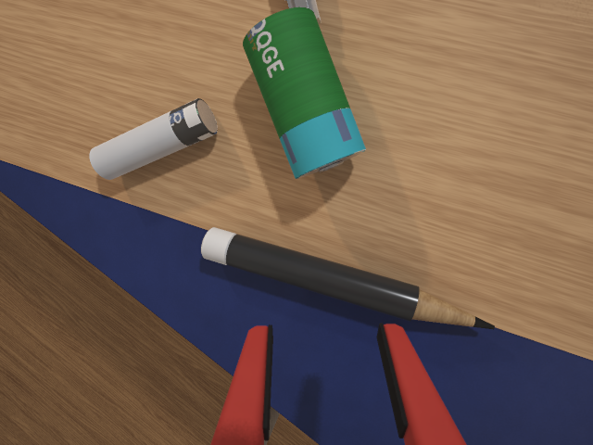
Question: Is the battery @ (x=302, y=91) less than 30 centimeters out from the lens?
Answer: Yes.

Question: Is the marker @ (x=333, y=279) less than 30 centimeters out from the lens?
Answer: Yes.

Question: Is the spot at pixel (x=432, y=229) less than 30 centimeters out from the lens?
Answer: Yes.

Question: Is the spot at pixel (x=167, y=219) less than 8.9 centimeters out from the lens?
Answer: No.

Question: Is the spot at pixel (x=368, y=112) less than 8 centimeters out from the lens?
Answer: No.

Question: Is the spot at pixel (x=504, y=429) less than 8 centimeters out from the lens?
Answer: No.

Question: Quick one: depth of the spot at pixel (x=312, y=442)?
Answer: Close to 96.4 centimeters.

